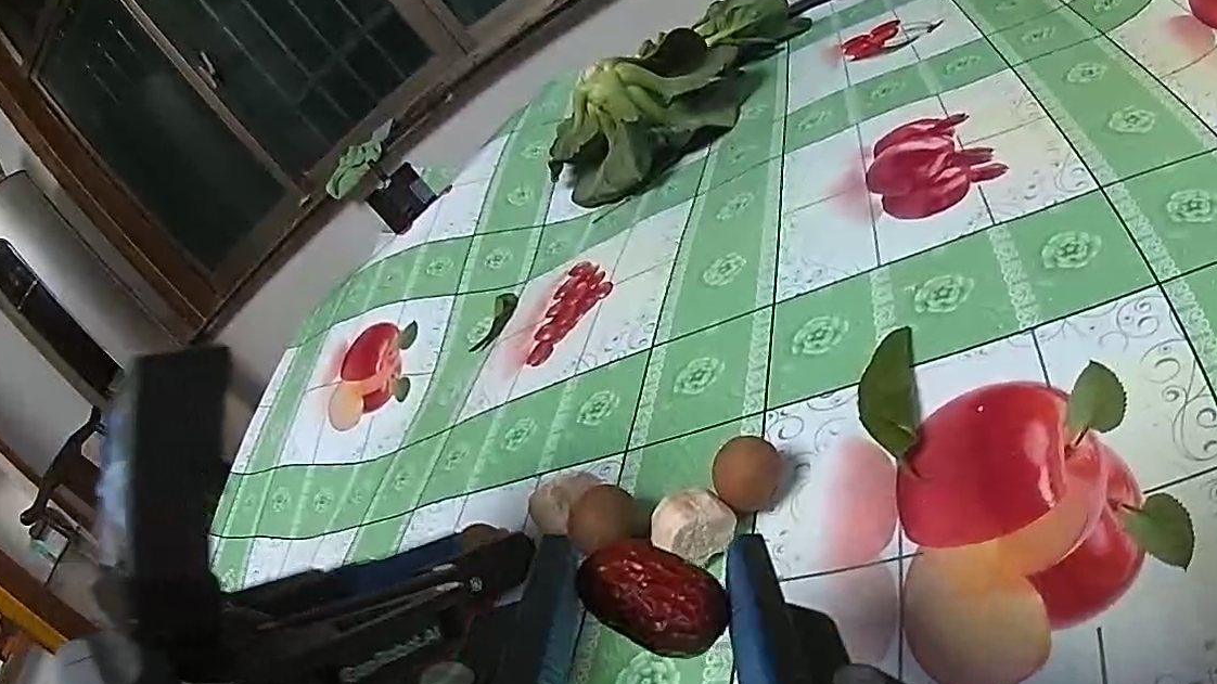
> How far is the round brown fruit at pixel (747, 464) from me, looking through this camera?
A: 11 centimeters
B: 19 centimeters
B: 19 centimeters
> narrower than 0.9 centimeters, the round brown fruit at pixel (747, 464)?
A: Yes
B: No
B: No
